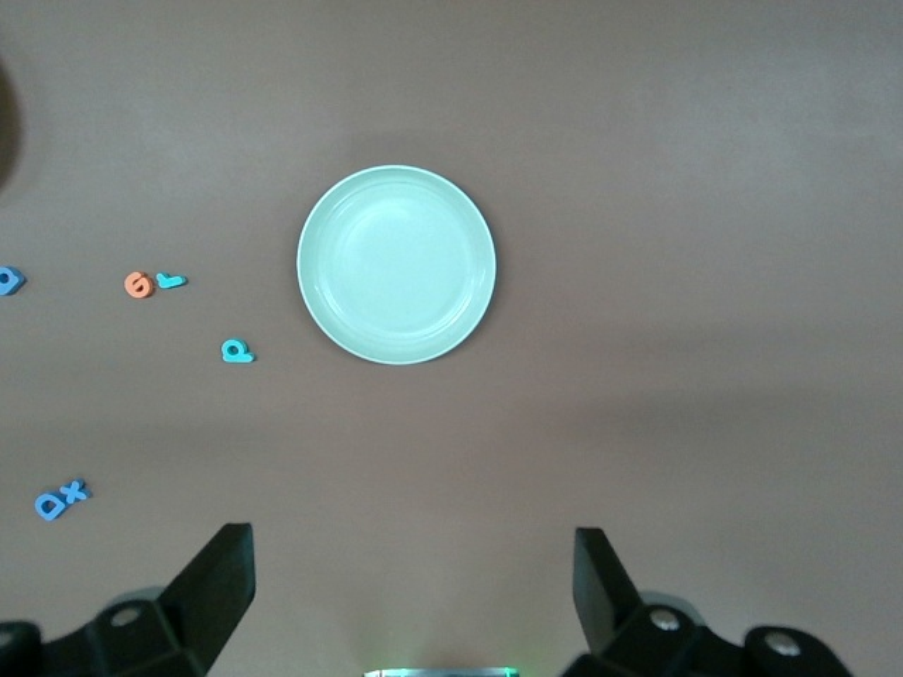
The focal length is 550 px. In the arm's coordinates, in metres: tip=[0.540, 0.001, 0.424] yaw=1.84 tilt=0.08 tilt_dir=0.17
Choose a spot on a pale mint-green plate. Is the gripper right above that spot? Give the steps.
Pale mint-green plate: pixel (397, 253)
Where the gripper would land: (443, 319)
Gap right in the image ≈ -0.047 m
Gap up in the image ≈ 0.070 m
Image right, in the arm's axes = (cos(yaw), sin(yaw)) = (cos(1.84), sin(1.84)) = (-0.266, 0.964)
Image up, in the arm's axes = (-sin(yaw), cos(yaw)) = (-0.964, -0.266)
Move = gap right · image right + gap up · image up = -0.047 · (-0.266, 0.964) + 0.070 · (-0.964, -0.266) = (-0.055, -0.064) m
New position = tip + move = (0.540, 0.001) + (-0.055, -0.064) = (0.485, -0.063) m
Length of the move = √((-0.055)² + (-0.064)²) = 0.084 m
Lined up (within 0.02 m)? 0.084 ≥ 0.02, so no
